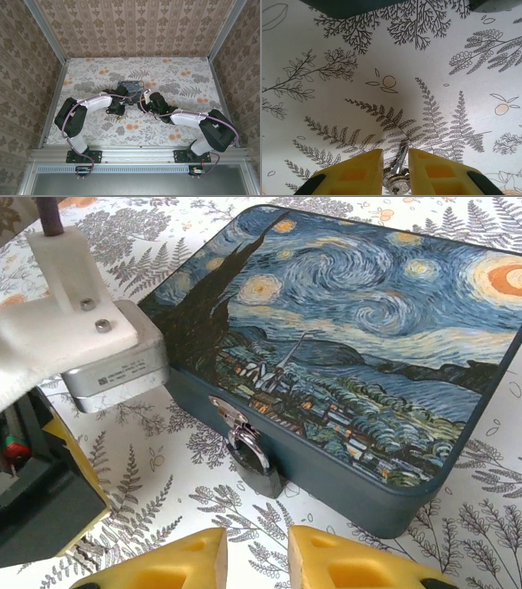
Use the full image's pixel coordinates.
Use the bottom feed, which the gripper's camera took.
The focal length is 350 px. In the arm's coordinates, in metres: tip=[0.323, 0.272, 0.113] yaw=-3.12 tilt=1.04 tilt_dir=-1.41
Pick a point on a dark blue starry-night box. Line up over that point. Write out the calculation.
Dark blue starry-night box: at (392, 330)
Going straight down, the gripper lands at: (272, 555)
Gap right in the picture ≈ 0.056 m
Gap up in the picture ≈ 0.085 m
Picture right, in the arm's axes = (cos(yaw), sin(yaw)) = (cos(-3.12), sin(-3.12)) = (-1.000, -0.022)
Picture up, in the arm's axes = (-sin(yaw), cos(yaw)) = (0.022, -1.000)
Move = gap right × picture right + gap up × picture up = 0.056 × (-1.000, -0.022) + 0.085 × (0.022, -1.000) = (-0.054, -0.086) m
Goal = tip + move = (0.323, 0.272) + (-0.054, -0.086) = (0.269, 0.186) m
Distance to move = √((-0.054)² + (-0.086)²) = 0.102 m
Lined up already (within 0.02 m)? 0.102 ≥ 0.02, so no
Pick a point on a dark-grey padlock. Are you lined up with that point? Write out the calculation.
Dark-grey padlock: at (255, 460)
Going straight down, the gripper lands at: (272, 555)
Gap right in the picture ≈ -0.015 m
Gap up in the picture ≈ 0.053 m
Picture right, in the arm's axes = (cos(yaw), sin(yaw)) = (cos(-3.12), sin(-3.12)) = (-1.000, -0.022)
Picture up, in the arm's axes = (-sin(yaw), cos(yaw)) = (0.022, -1.000)
Move = gap right × picture right + gap up × picture up = -0.015 × (-1.000, -0.022) + 0.053 × (0.022, -1.000) = (0.016, -0.053) m
Goal = tip + move = (0.323, 0.272) + (0.016, -0.053) = (0.339, 0.219) m
Distance to move = √(0.016² + (-0.053)²) = 0.055 m
Lined up (within 0.02 m)? 0.055 ≥ 0.02, so no
